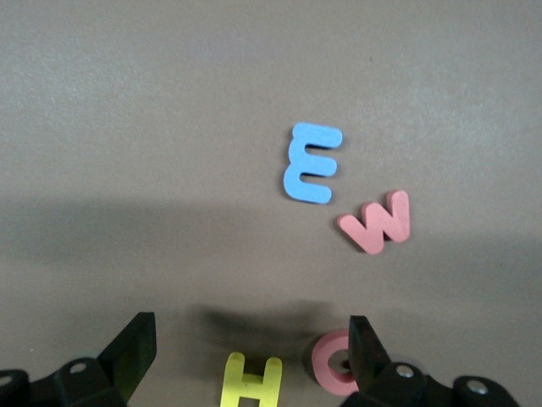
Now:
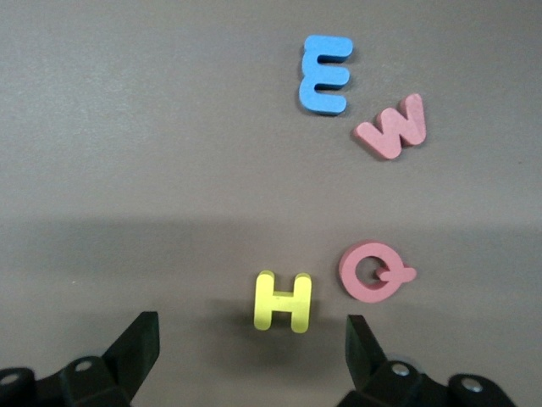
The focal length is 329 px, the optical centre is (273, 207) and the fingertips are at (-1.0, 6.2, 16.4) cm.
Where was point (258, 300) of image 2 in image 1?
[226, 385]
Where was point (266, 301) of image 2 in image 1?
[234, 387]
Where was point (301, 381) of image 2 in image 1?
out of view
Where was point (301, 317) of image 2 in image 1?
[269, 405]
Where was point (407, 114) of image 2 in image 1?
[393, 210]
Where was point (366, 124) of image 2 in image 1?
[350, 217]
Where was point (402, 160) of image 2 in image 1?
[384, 255]
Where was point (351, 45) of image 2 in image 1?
[340, 136]
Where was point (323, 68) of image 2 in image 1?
[310, 157]
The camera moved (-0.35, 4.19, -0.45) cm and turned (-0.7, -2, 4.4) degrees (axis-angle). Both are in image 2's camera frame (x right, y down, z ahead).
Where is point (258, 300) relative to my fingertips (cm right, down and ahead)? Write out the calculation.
In image 1: (226, 385)
Lens distortion: small
With the camera's turn undone = (226, 385) rotated by (0.7, 2, -4.4) degrees = (251, 382)
Disparity in y = 382 − 300 = 82 px
Pixels from centre = 382 − 207 = 175 px
Depth = (focal length × move down − pixels from centre × move ahead) ÷ disparity = (329 × 4.19 − 175 × (-0.45)) ÷ 82 = (1378.51 − (-78.75)) ÷ 82 = 1457.26 ÷ 82 = 17.8 cm
Right of the camera = (x − centre x) × depth ÷ focal length = (258 − 273) × 17.8 ÷ 329 = -0.8 cm
Down from the camera = (y − centre y) × depth ÷ focal length = (300 − 207) × 17.8 ÷ 329 = 5.0 cm
Offset = (right, down, depth) − fingertips = (-0.8, 5.0, 17.8) − (-1.0, 6.2, 16.4) = (0.2, -1.2, 1.4) cm
Between the fingers? maybe
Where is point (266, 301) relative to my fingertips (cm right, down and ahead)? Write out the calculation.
In image 1: (234, 387)
Lens distortion: small
With the camera's turn undone = (234, 387) rotated by (0.7, 2, -4.4) degrees = (259, 383)
Disparity in y = 383 − 301 = 82 px
Pixels from centre = 383 − 207 = 176 px
Depth = (focal length × move down − pixels from centre × move ahead) ÷ disparity = (329 × 4.19 − 176 × (-0.45)) ÷ 82 = (1378.51 − (-79.2)) ÷ 82 = 1457.71 ÷ 82 = 17.8 cm
Right of the camera = (x − centre x) × depth ÷ focal length = (266 − 273) × 17.8 ÷ 329 = -0.4 cm
Down from the camera = (y − centre y) × depth ÷ focal length = (301 − 207) × 17.8 ÷ 329 = 5.1 cm
Offset = (right, down, depth) − fingertips = (-0.4, 5.1, 17.8) − (-1.0, 6.2, 16.4) = (0.6, -1.1, 1.4) cm
Between the fingers? maybe
